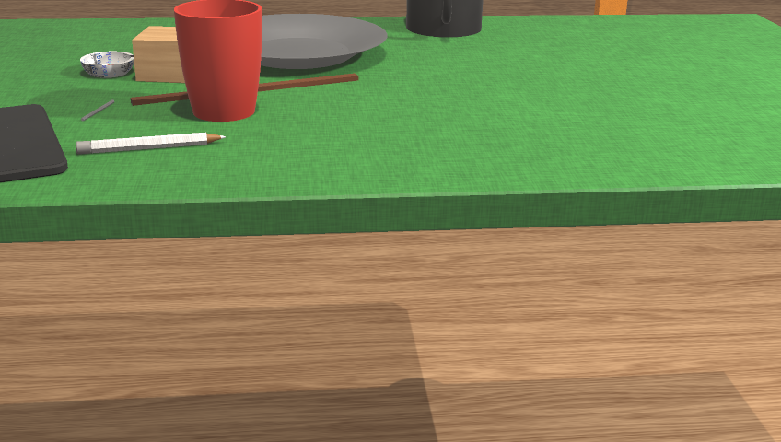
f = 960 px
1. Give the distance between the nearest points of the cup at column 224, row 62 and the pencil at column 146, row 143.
5 cm
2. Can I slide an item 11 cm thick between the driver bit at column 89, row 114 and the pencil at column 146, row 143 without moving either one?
no
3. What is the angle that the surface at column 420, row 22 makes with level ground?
90 degrees
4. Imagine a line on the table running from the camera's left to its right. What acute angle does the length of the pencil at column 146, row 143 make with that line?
15 degrees
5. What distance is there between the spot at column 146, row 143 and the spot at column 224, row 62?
10 cm
